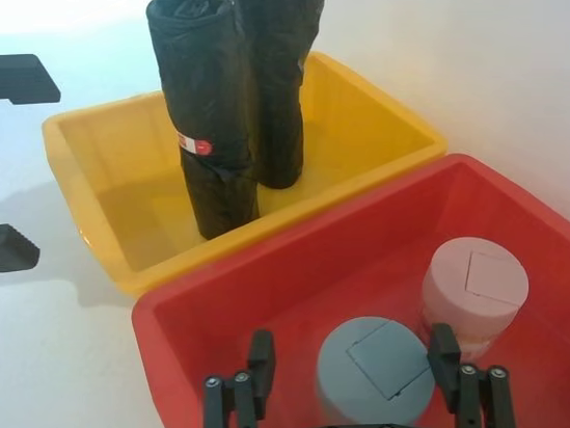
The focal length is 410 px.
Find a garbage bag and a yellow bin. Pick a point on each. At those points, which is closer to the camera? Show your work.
Garbage bag: at (197, 34), depth ~ 19.2 cm
Yellow bin: at (111, 152), depth ~ 29.0 cm
Compare the depths: 19.2 < 29.0
Closer: garbage bag
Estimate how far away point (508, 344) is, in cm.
25.5
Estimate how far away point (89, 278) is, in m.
0.273
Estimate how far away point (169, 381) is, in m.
0.170
